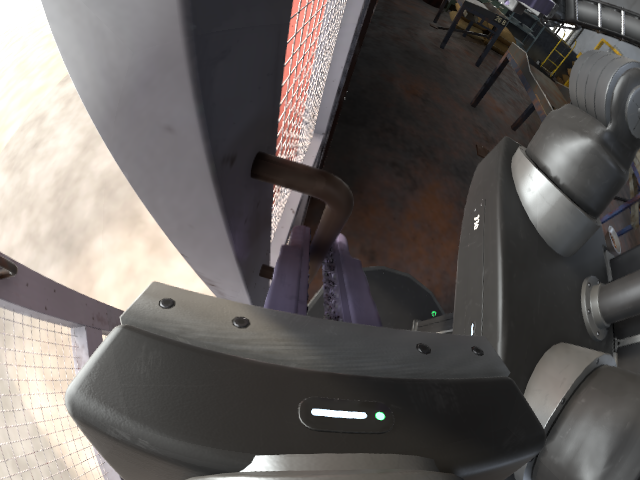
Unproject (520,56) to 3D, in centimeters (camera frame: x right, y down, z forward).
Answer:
(146.1, -133.7, 132.6)

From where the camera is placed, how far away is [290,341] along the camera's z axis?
0.209ft

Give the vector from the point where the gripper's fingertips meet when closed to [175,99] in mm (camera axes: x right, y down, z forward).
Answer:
(-28, -33, -138)

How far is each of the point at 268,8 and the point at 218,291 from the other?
0.758 feet

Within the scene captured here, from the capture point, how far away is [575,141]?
0.194 metres

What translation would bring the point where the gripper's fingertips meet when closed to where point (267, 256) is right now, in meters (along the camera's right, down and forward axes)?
(-0.049, 0.012, 0.080)

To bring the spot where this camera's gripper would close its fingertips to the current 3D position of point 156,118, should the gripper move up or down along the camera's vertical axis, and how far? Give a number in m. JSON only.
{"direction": "up", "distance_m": 0.033}

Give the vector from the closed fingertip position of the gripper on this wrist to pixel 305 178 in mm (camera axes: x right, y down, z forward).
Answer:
(-3, -28, -79)

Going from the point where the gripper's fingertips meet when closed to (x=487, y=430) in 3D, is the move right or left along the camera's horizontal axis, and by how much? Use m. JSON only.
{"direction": "right", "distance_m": 0.040}

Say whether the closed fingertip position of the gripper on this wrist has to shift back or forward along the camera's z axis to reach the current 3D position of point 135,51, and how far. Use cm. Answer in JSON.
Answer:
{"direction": "back", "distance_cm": 14.9}

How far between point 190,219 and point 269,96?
0.189 feet

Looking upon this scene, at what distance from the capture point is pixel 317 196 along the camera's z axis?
0.365 feet

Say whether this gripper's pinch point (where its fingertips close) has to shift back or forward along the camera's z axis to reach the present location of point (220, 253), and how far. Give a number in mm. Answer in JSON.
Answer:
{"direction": "back", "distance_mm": 53}

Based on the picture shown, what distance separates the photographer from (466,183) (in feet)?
5.300

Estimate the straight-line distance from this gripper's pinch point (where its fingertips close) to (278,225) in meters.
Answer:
0.334

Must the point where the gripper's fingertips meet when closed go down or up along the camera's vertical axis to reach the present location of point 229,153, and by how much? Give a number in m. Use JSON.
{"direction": "up", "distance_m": 0.030}

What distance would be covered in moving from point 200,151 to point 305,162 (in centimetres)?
53.7

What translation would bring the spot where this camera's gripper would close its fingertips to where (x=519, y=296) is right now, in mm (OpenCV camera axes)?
(193, 50, 27)

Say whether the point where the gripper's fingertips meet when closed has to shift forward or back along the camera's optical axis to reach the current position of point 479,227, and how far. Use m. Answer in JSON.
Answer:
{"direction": "forward", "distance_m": 0.093}

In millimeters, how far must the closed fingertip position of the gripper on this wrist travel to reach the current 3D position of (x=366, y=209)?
1227
